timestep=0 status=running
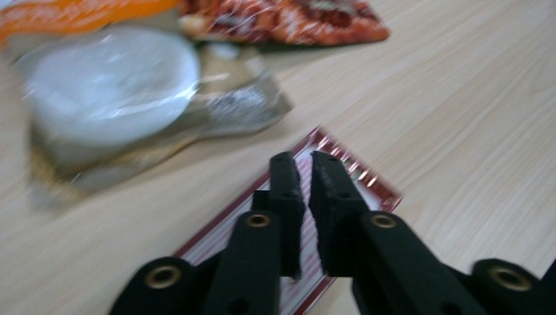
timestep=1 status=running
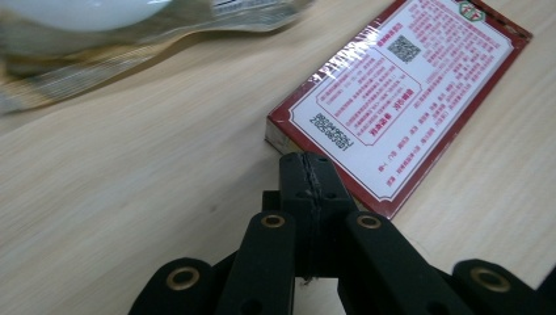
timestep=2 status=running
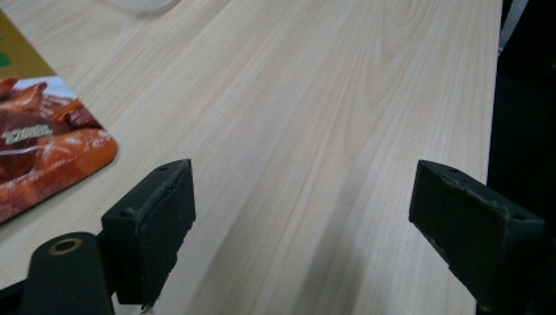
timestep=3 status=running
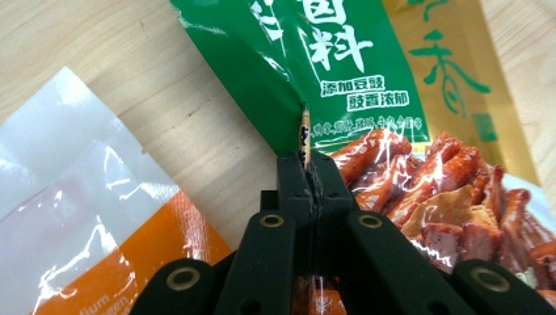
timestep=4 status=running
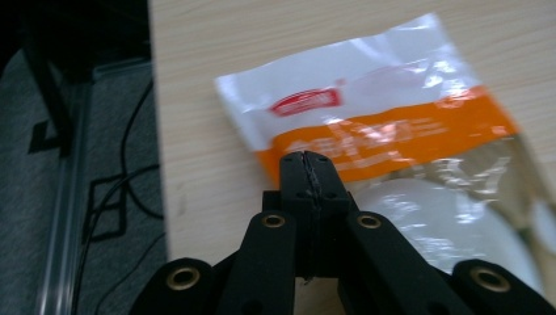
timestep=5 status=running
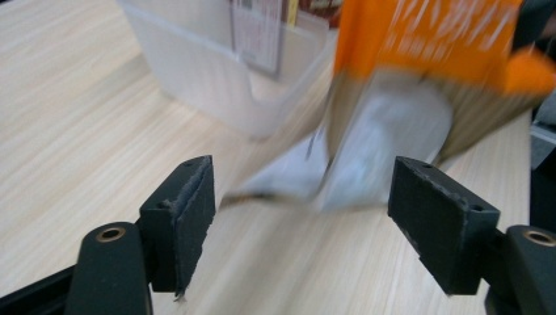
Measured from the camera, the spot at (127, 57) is 30.5cm away.
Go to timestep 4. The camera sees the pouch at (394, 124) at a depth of 16.5cm.
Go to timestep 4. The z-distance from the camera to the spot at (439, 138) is 15.8cm.
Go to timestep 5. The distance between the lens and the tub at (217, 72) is 20.1cm.
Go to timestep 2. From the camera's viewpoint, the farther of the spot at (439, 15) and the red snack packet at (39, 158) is the spot at (439, 15).
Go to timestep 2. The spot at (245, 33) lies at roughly 18.8cm from the camera.
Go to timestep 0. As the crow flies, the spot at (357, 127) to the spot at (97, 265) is 17.2cm.
